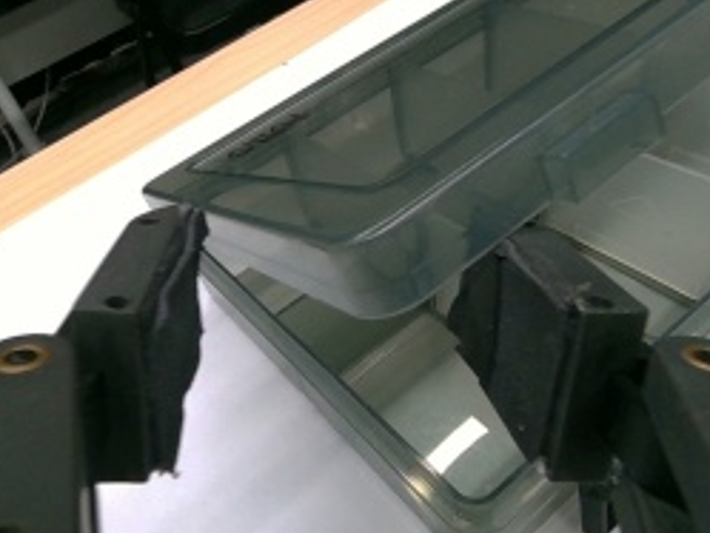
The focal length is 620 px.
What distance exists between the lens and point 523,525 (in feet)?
0.427

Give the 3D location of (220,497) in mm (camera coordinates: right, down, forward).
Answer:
(-36, 61, 162)

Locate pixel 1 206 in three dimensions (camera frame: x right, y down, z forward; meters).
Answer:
(-0.197, -0.033, 0.325)

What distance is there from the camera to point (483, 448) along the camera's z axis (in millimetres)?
160

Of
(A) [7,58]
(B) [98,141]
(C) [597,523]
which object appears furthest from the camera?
(A) [7,58]

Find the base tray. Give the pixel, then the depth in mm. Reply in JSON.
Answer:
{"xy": [685, 180], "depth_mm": 212}

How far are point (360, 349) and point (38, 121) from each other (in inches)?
66.57

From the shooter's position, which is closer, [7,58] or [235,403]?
[235,403]

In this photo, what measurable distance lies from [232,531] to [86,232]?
0.509ft

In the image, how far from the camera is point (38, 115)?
1.696m

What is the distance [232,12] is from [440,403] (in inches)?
39.77

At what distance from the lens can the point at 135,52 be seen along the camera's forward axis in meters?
1.942

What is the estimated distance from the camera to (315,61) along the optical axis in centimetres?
32.6

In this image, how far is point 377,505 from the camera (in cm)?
15.5

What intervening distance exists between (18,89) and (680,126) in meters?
1.813

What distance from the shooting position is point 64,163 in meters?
0.343

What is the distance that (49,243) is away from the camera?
255mm

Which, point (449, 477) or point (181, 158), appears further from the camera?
point (181, 158)
